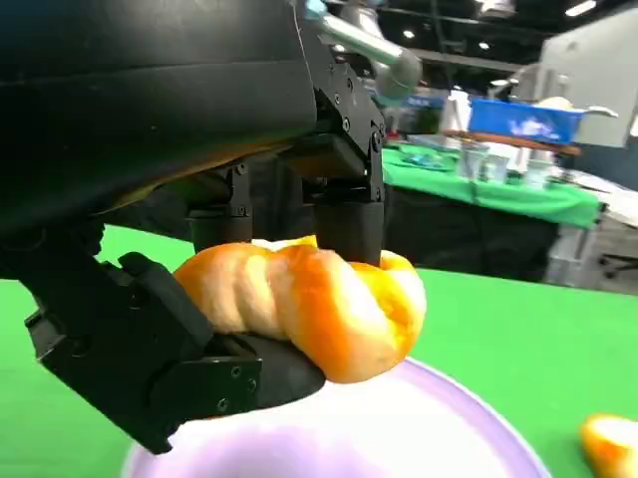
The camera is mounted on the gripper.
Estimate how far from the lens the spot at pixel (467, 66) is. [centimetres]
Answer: ~458.4 centimetres
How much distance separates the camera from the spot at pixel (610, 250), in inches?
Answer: ~102.2 inches
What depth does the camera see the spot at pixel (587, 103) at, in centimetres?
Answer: ~111.2 centimetres
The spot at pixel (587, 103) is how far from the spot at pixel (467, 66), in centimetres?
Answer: ~395.9 centimetres
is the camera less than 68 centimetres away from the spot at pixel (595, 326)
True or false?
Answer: true
